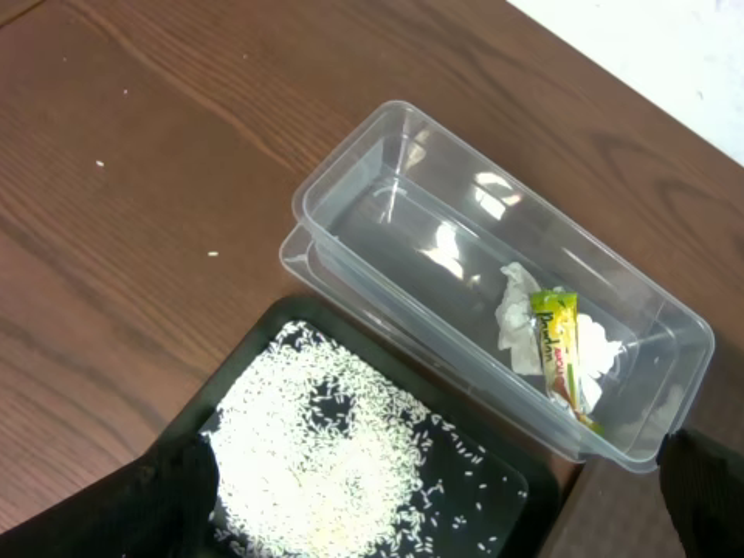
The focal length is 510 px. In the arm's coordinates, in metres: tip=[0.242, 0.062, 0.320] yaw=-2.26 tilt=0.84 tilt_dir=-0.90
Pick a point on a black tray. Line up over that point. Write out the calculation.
Black tray: at (509, 510)
Where the gripper would land: (334, 466)
Gap right in the picture ≈ 0.143 m
Gap up in the picture ≈ -0.032 m
Picture right, in the arm's axes = (cos(yaw), sin(yaw)) = (cos(-2.26), sin(-2.26)) = (-0.636, -0.772)
Picture up, in the arm's axes = (-sin(yaw), cos(yaw)) = (0.772, -0.636)
Move = gap right × picture right + gap up × picture up = 0.143 × (-0.636, -0.772) + (-0.032) × (0.772, -0.636) = (-0.116, -0.090) m
Target = tip + move = (0.242, 0.062) + (-0.116, -0.090) = (0.126, -0.028) m
Distance to move = √((-0.116)² + (-0.090)²) = 0.147 m
Lined up to begin with (within 0.02 m)? 0.147 ≥ 0.02, so no
